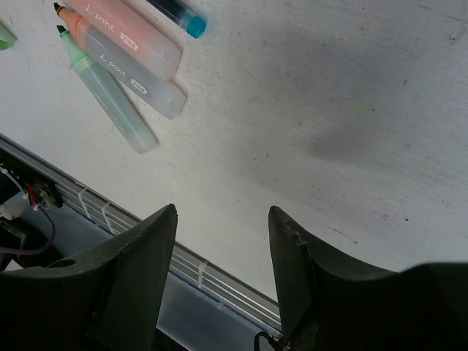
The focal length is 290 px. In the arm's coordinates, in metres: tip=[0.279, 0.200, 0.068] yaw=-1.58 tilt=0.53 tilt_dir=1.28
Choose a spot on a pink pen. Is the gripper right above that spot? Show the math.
Pink pen: pixel (111, 16)
Spot straight below the gripper: (267, 155)
Gap right in the image ≈ -0.094 m
Gap up in the image ≈ 0.073 m
Image right, in the arm's axes = (cos(yaw), sin(yaw)) = (cos(-1.58), sin(-1.58)) = (-0.009, -1.000)
Image up, in the arm's axes = (-sin(yaw), cos(yaw)) = (1.000, -0.009)
Move = gap right · image right + gap up · image up = -0.094 · (-0.009, -1.000) + 0.073 · (1.000, -0.009) = (0.074, 0.093) m
Target = tip + move = (0.279, 0.200) + (0.074, 0.093) = (0.353, 0.293) m
Length of the move = √(0.074² + 0.093²) = 0.119 m
Lined up (within 0.02 m)? 0.119 ≥ 0.02, so no
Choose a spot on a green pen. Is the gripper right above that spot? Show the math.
Green pen: pixel (96, 78)
Spot straight below the gripper: (267, 155)
Gap right in the image ≈ -0.129 m
Gap up in the image ≈ 0.029 m
Image right, in the arm's axes = (cos(yaw), sin(yaw)) = (cos(-1.58), sin(-1.58)) = (-0.009, -1.000)
Image up, in the arm's axes = (-sin(yaw), cos(yaw)) = (1.000, -0.009)
Move = gap right · image right + gap up · image up = -0.129 · (-0.009, -1.000) + 0.029 · (1.000, -0.009) = (0.030, 0.129) m
Target = tip + move = (0.279, 0.200) + (0.030, 0.129) = (0.309, 0.329) m
Length of the move = √(0.030² + 0.129²) = 0.132 m
Lined up (within 0.02 m)? 0.132 ≥ 0.02, so no
